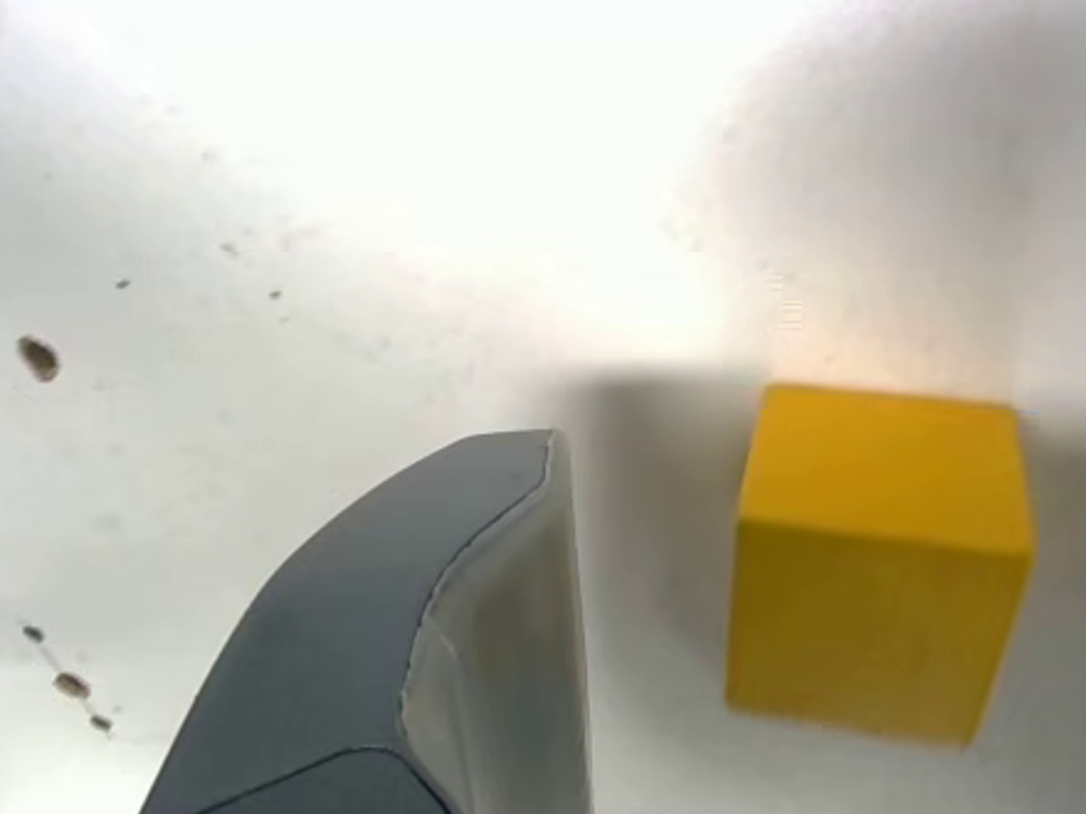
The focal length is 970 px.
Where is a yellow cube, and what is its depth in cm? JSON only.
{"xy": [887, 509], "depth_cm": 13.6}
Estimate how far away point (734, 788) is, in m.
0.234
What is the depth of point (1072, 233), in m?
0.138
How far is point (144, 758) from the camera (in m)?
0.299
